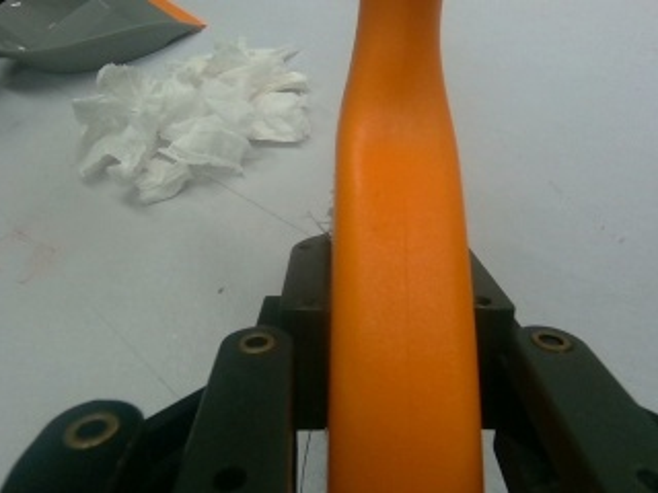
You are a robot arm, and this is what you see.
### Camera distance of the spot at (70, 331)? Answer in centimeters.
21.2

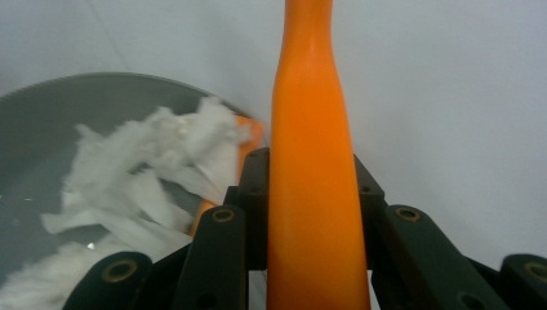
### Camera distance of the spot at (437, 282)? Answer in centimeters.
5.0

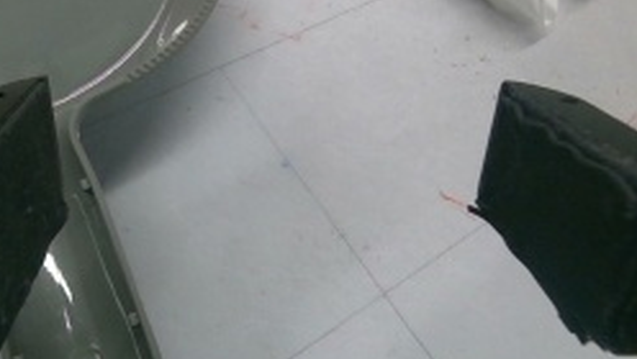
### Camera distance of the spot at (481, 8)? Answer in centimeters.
22.8

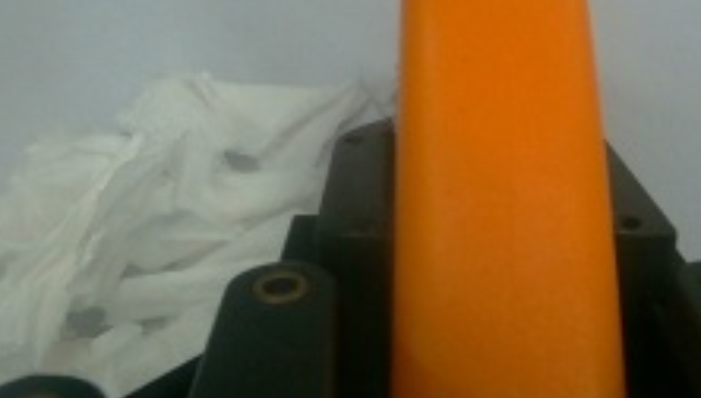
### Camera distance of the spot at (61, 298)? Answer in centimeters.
10.6

